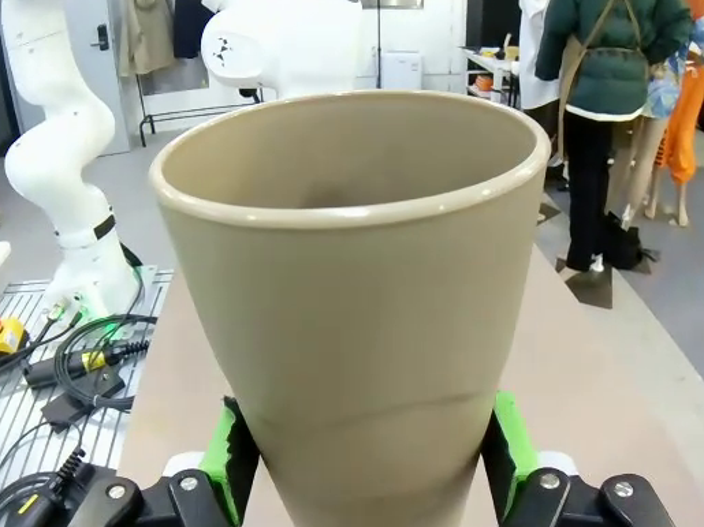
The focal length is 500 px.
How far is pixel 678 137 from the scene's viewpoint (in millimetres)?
2213

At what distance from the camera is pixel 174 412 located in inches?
20.41

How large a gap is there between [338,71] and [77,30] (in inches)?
144.69

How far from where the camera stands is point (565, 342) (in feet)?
1.926

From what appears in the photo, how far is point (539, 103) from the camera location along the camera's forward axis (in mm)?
2064

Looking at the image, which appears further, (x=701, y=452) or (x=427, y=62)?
(x=427, y=62)

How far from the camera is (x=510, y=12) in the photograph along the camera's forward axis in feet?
12.031

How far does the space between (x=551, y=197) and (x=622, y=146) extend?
33.83 inches

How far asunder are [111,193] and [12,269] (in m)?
0.897

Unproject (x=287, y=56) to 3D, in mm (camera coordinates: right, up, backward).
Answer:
(-63, 202, -453)

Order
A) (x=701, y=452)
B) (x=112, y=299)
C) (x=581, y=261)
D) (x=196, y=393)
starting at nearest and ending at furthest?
(x=196, y=393) < (x=112, y=299) < (x=701, y=452) < (x=581, y=261)

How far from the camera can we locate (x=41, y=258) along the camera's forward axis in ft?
8.068

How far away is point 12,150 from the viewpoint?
0.626 m

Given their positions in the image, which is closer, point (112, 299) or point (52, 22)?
point (52, 22)

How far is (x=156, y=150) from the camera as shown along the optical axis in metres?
3.630

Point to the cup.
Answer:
[356, 284]

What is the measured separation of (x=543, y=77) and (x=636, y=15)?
499 mm

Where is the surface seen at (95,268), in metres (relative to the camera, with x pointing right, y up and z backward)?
(-0.460, -0.009, -0.808)
